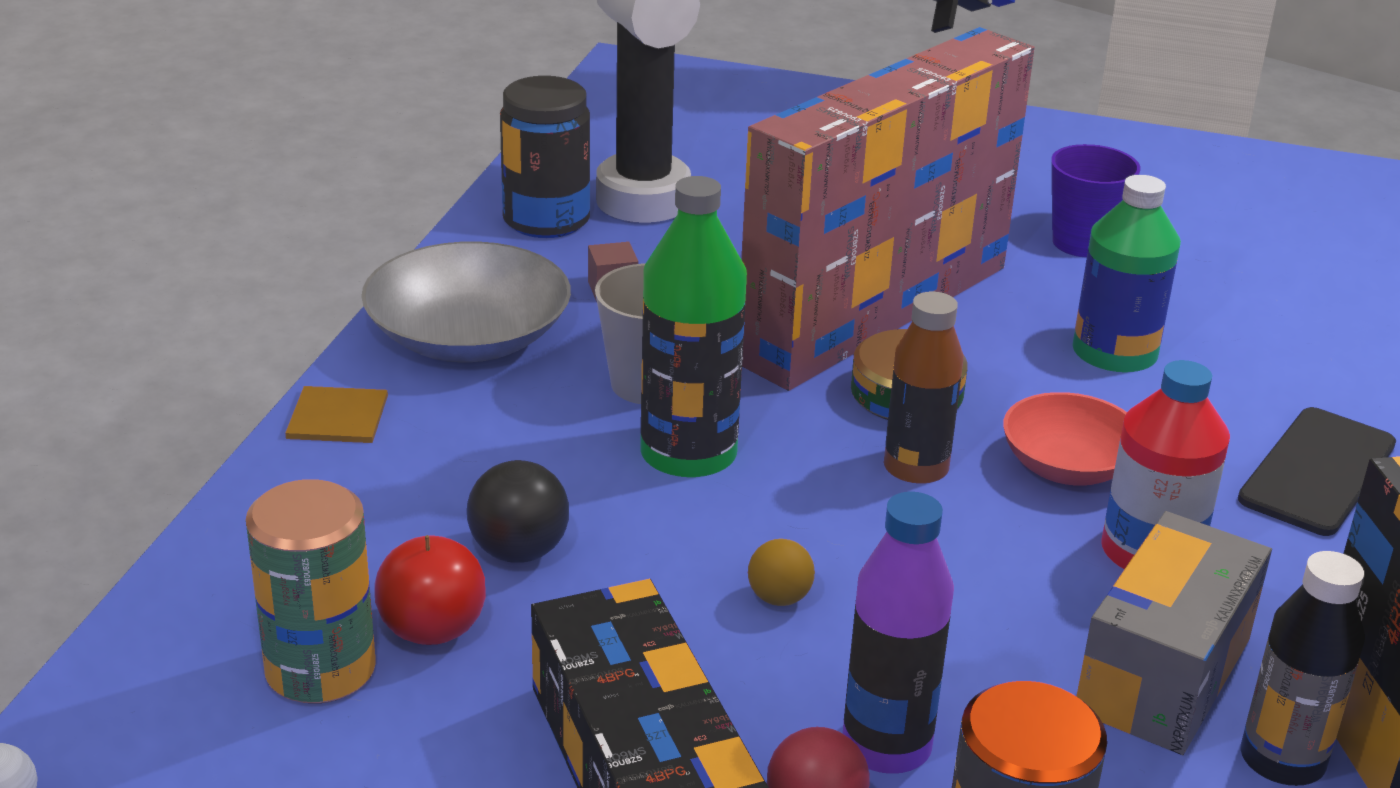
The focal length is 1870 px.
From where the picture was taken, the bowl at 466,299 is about 150cm away.
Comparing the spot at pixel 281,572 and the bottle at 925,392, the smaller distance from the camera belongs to the spot at pixel 281,572.
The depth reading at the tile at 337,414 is 136cm.
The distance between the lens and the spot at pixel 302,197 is 338cm.
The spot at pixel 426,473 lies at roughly 131cm from the camera.
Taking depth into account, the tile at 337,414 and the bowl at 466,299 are 18cm apart.
